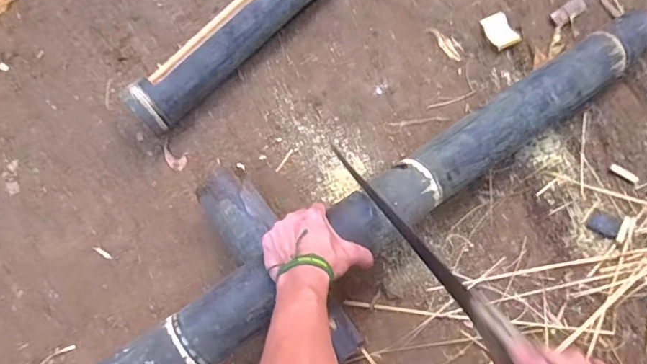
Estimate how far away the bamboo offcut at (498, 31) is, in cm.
78.2
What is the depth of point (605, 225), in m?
0.716
